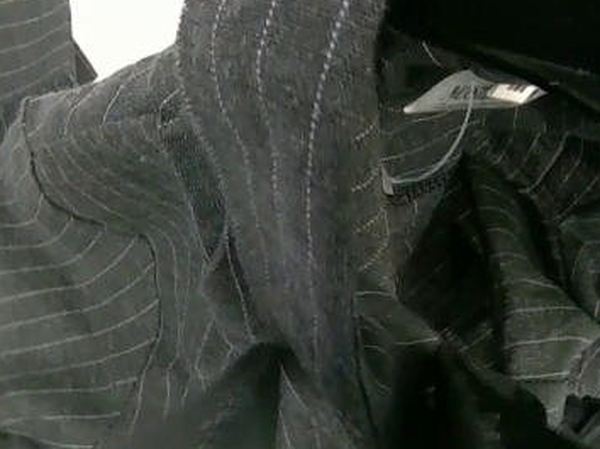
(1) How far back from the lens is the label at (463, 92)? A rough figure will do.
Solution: 0.14 m.
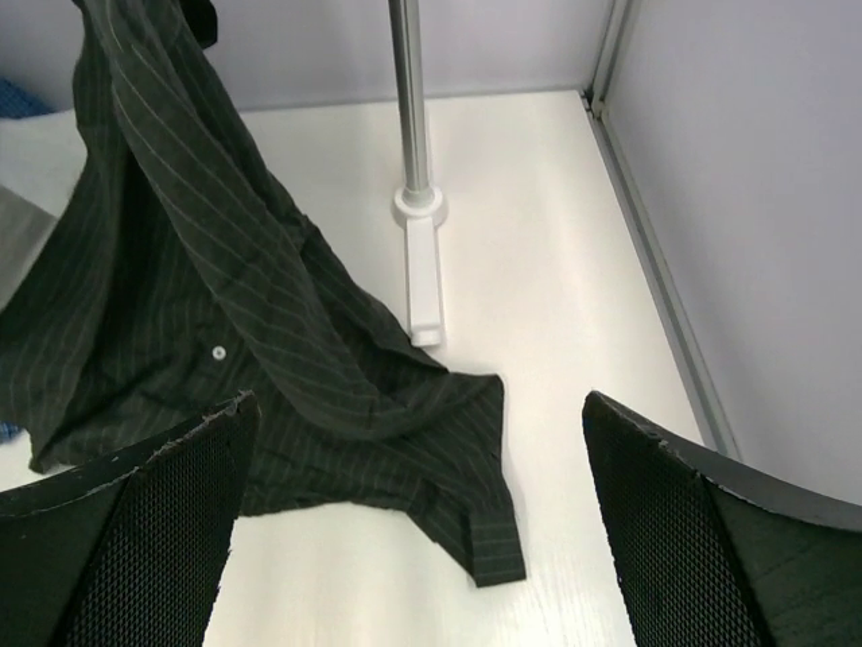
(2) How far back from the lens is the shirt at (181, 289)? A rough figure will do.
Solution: 0.51 m.
